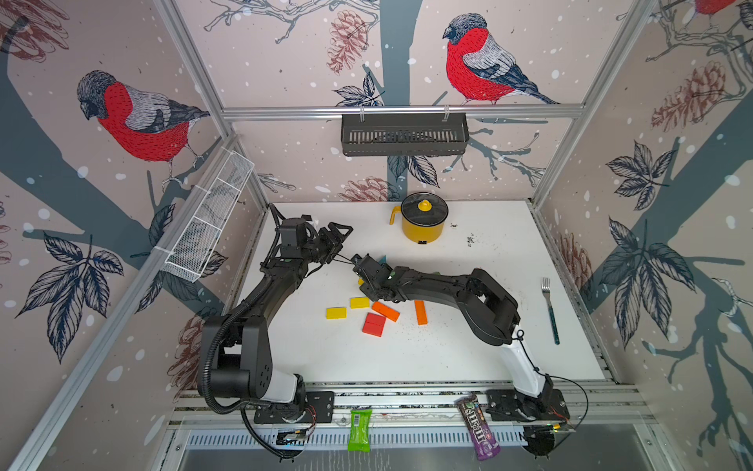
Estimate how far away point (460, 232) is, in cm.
112.8
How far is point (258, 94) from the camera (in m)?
0.925
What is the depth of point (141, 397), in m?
0.653
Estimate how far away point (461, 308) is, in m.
0.538
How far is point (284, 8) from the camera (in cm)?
75.6
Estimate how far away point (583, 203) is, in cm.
94.6
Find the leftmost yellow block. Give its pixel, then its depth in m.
(336, 313), 0.920 m
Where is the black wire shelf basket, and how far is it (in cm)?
(384, 134), 107.5 cm
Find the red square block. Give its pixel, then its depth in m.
(374, 324), 0.907 m
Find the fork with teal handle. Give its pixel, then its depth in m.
(546, 282), 0.962 m
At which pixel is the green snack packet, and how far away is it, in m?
(360, 419), 0.716 m
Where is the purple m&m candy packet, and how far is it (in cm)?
(486, 446), 68.2 cm
